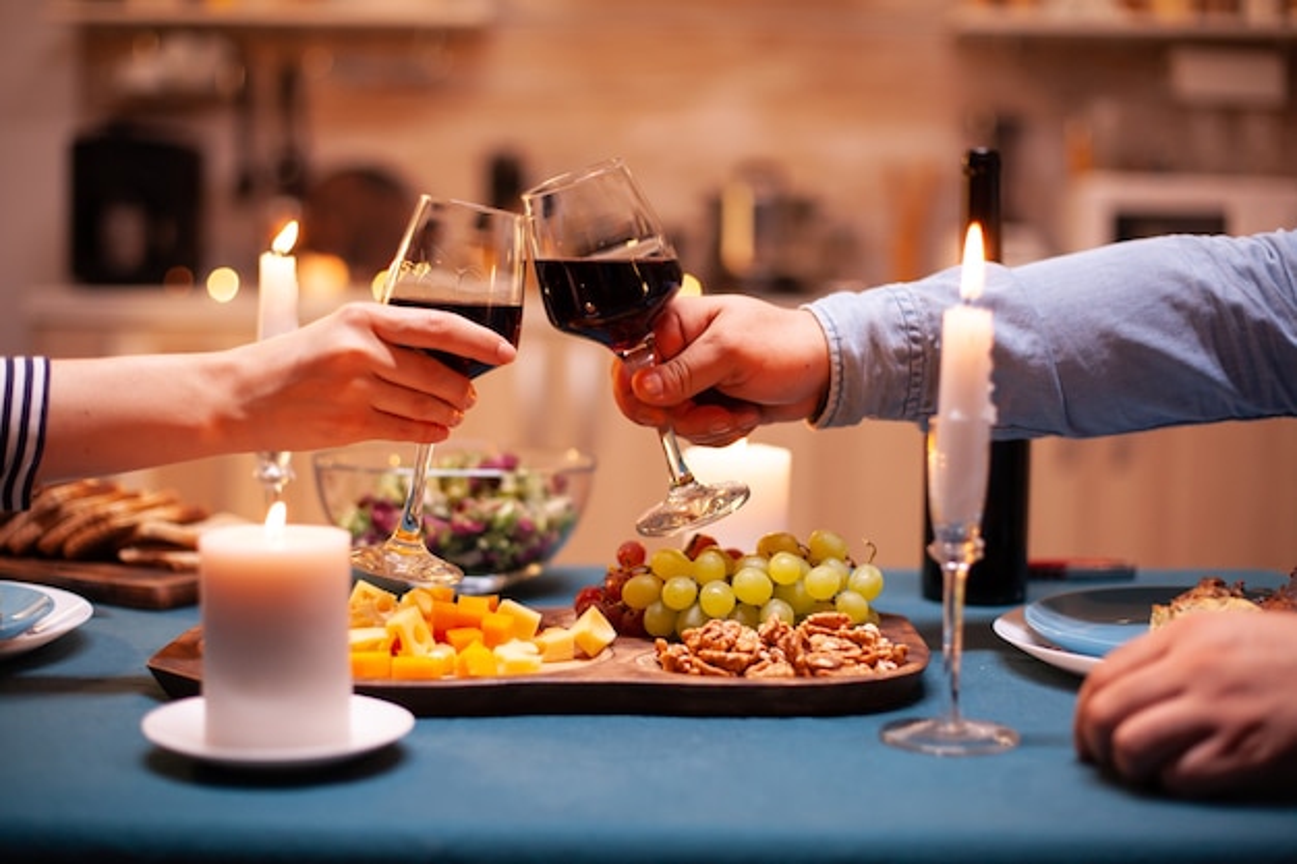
Quick one: is the wine glass at pixel 473,291 under 4 centimetres wide?
Answer:
no
how far the dinner plate with food at pixel 1128,616 from the lit candle at pixel 964,398
[cm] A rough figure will do. Don't use digits.
Answer:
thirty-six centimetres
Set the gripper width for the lit candle at pixel 964,398: how wide is it? [cm] A rough figure will do. Don't use digits.
Answer:
three centimetres
Please estimate the real-world length of the wine glass at pixel 473,291, taking its longest visible dimension. [cm] A rough figure will do. Don't use digits.
Answer:
twenty-three centimetres
whats closer to the camera the wine glass at pixel 473,291 or the ceramic dish at pixel 195,744
Answer:
the ceramic dish
How wide is the dark wine bottle from the gripper's point of view? [cm] A rough figure will do. Don't use digits.
Answer:
seven centimetres
wondering how long the lit candle at pixel 964,398 is
[cm] A rough figure will do. Don't use digits.
Answer:
fifteen centimetres
Report the longest visible dimension of the dark wine bottle. [cm] A rough figure will do. Don't use digits.
Answer:
thirty-two centimetres
